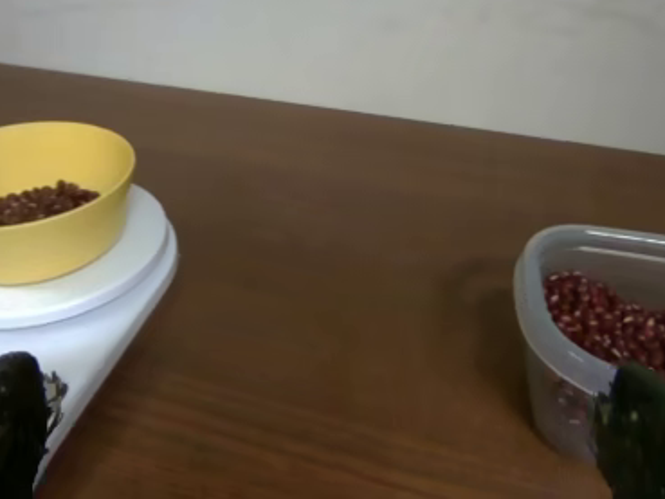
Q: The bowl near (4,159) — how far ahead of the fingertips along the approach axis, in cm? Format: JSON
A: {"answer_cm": 26.2}
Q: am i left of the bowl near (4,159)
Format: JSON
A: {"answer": false}
